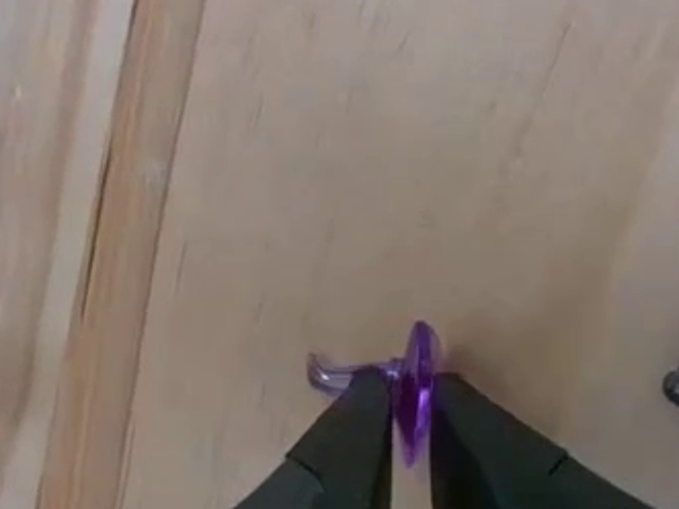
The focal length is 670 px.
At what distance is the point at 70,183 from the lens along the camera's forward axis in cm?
11.4

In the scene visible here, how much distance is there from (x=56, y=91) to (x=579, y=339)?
96 millimetres

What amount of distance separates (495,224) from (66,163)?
7.2 centimetres

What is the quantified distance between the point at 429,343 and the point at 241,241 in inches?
1.41

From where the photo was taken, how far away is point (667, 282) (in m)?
0.11

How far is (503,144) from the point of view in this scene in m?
0.11

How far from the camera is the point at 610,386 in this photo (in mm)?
109

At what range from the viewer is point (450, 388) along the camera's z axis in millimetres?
95

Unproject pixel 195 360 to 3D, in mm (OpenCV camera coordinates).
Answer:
(-25, 18, 115)

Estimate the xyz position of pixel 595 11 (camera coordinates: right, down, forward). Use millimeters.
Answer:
(40, -38, 104)

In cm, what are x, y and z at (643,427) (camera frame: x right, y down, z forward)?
(5.1, 2.9, 10.9)

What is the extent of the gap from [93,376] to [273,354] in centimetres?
3.3

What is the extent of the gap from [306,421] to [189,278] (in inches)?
1.25

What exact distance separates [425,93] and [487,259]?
0.03 m

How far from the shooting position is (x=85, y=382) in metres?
0.12

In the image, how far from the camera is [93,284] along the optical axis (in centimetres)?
11.5

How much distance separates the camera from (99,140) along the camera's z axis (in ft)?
0.37

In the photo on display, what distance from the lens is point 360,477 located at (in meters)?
0.07
